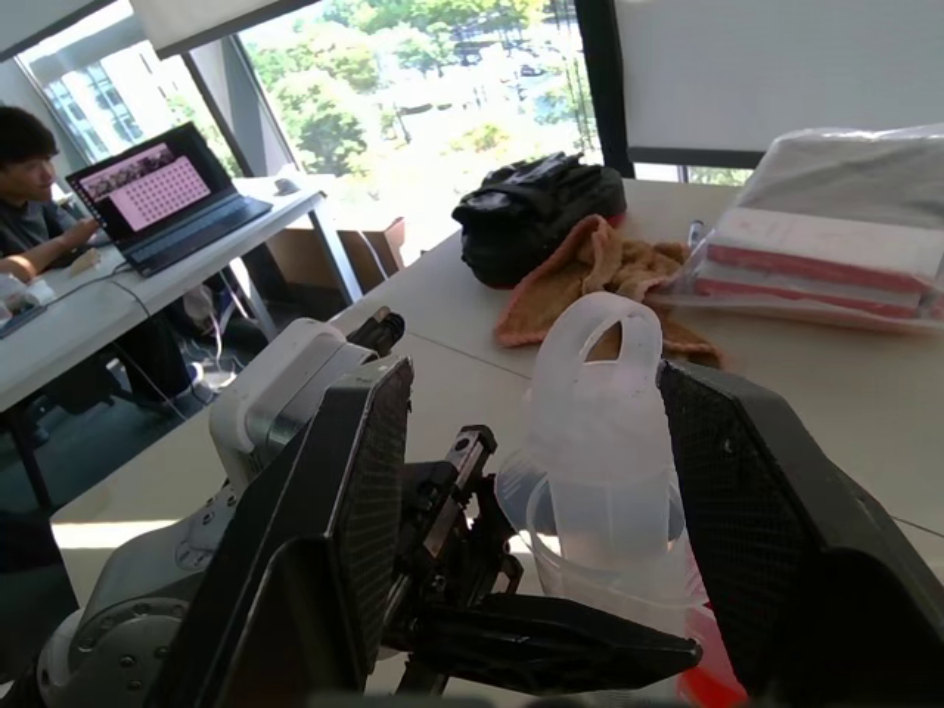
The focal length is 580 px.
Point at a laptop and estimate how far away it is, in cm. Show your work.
Position in the image: (162, 198)
Endpoints: (105, 229), (221, 165)
Span in the image = √((221 − 105)² + (229 − 165)²) = 132 px
True span ≈ 33.3 cm
Distance = focal length × true span / span in the image = 580 × 33.3 / 132 = 146.3 cm
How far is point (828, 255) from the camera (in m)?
0.437
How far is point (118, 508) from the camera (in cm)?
56.8
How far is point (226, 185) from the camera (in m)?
1.522
